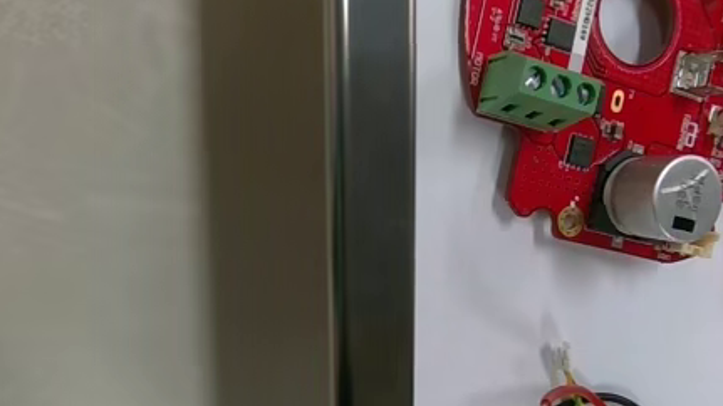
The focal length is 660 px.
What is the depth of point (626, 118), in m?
0.152
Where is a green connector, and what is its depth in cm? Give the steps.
Location: (509, 88)
Endpoints: (484, 79), (593, 113)
Apparent span = sqrt((593 - 484)^2 + (113 - 79)^2) = 114 px
True span: about 2.3 cm
Depth = focal length * true span / apparent span = 660 * 2.3 / 114 = 13.3 cm
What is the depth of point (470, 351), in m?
0.151
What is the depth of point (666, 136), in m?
0.157
